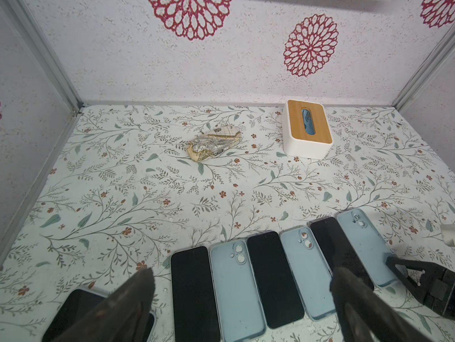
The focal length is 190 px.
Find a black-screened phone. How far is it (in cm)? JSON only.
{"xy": [195, 308], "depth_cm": 31.9}
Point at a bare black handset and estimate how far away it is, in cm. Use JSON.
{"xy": [337, 250], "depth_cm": 40.0}
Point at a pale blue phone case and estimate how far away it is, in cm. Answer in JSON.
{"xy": [308, 266], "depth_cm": 38.2}
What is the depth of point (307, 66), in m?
0.645
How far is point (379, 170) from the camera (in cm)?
55.8
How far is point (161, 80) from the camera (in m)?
0.606
